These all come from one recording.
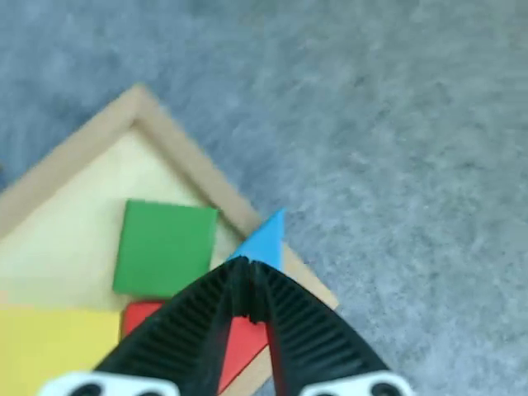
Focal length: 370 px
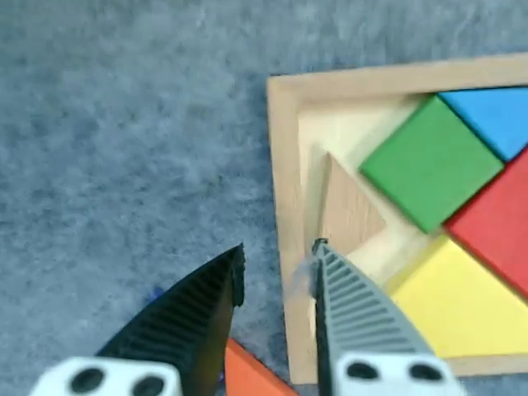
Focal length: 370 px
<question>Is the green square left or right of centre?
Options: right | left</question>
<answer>right</answer>
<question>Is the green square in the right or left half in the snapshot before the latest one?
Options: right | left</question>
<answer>left</answer>
